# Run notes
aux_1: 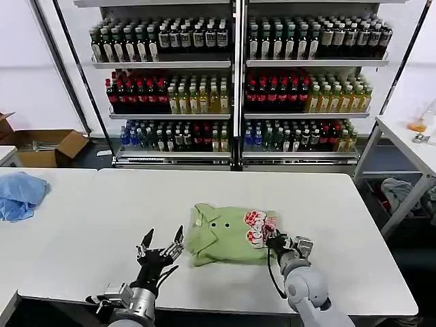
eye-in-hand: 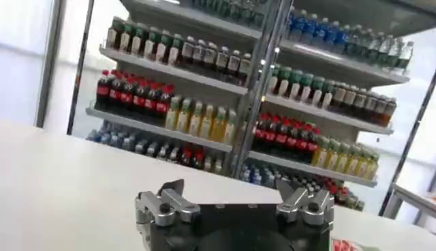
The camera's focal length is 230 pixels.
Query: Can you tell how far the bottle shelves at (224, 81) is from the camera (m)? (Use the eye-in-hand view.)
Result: about 1.35 meters
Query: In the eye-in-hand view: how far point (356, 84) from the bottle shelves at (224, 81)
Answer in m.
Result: about 1.08 meters
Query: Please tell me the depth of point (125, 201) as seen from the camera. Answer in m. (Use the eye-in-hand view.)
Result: about 0.41 meters
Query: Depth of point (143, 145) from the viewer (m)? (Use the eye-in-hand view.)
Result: about 1.40 meters
